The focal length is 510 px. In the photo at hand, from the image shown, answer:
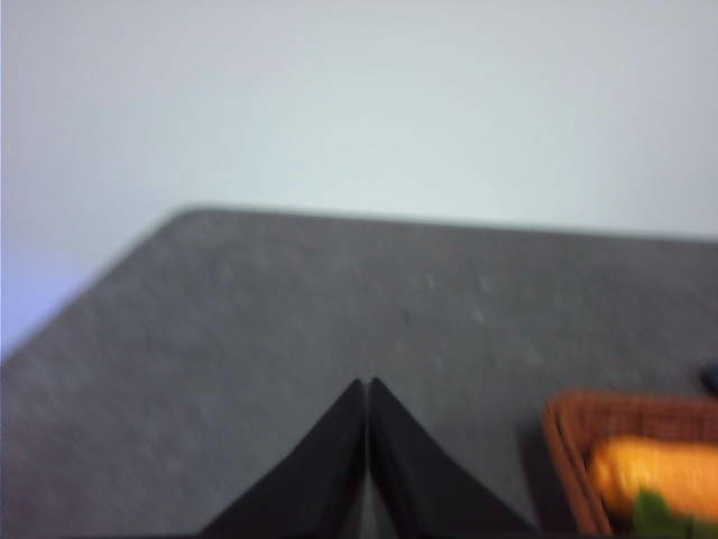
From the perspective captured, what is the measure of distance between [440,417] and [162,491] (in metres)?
0.206

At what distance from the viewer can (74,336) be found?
0.474 m

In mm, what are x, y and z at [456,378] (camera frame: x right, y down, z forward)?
(73, 97, 451)

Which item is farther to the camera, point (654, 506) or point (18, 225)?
point (18, 225)

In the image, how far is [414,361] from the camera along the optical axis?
0.470 m

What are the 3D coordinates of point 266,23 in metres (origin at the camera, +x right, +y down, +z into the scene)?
(-0.140, -0.323, 0.673)

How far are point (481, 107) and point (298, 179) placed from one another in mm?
285

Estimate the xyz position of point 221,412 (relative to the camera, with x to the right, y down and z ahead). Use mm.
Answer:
(-118, 112, 398)

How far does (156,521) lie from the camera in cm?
31.1

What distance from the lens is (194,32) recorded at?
0.682 metres

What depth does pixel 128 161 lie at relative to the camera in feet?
2.510

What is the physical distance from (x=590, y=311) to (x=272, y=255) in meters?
0.385

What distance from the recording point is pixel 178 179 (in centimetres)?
77.6

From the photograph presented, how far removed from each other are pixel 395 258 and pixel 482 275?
0.113 meters

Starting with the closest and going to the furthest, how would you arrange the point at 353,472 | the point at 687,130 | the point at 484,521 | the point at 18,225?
the point at 484,521
the point at 353,472
the point at 687,130
the point at 18,225

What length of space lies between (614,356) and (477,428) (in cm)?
18.2

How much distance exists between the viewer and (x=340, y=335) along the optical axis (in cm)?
49.9

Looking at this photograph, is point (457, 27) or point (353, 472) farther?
point (457, 27)

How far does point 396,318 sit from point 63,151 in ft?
1.900

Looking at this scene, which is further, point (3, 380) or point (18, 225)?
point (18, 225)

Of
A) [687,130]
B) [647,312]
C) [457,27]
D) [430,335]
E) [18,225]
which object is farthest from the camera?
[18,225]

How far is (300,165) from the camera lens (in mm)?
763

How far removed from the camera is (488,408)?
0.419 metres
